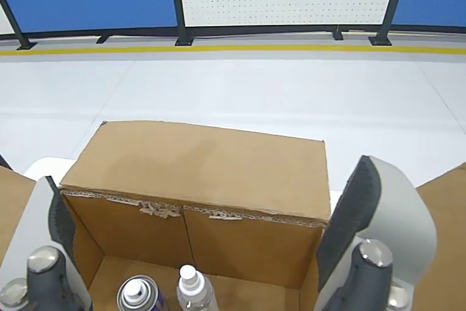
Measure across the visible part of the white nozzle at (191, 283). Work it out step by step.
Physical size ≈ 2.9 cm
Edge pixels: (191, 265), (191, 295)
Apparent size = 295 − 265 = 30 px
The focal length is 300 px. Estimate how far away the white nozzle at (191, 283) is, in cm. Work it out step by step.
Distance = focal length × physical size ÷ apparent size = 300 × 2.9 ÷ 30 = 29.0 cm
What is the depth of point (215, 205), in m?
0.312
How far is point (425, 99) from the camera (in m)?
1.588
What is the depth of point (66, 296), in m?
0.076
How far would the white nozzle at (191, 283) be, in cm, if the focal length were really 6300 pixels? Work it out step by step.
Distance = focal length × physical size ÷ apparent size = 6300 × 2.9 ÷ 30 = 609.0 cm
